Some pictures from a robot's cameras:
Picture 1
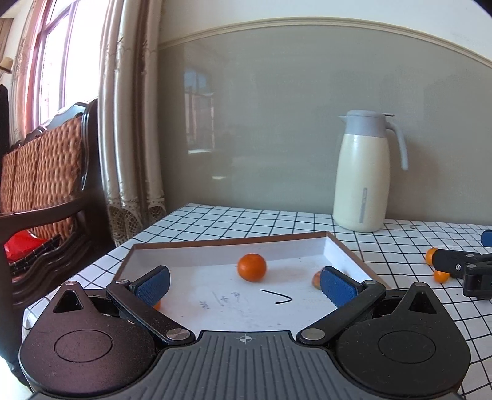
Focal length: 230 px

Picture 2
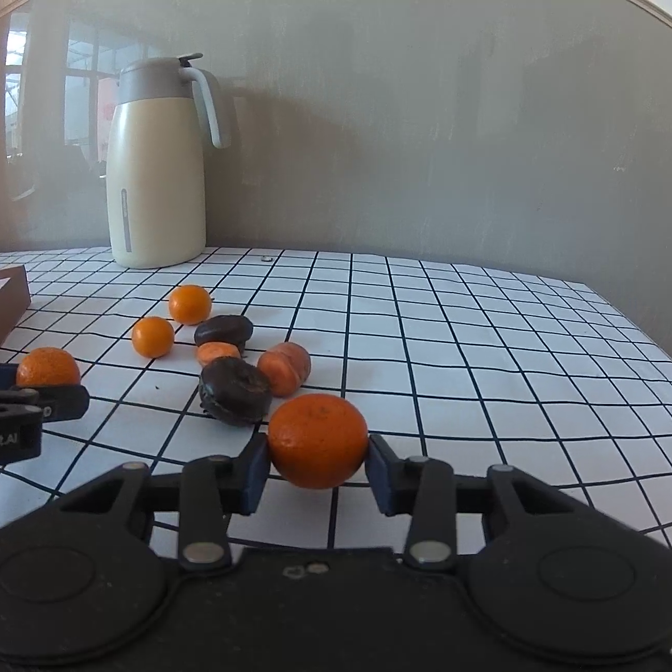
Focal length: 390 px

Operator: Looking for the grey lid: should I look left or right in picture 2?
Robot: left
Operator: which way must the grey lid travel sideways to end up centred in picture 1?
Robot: left
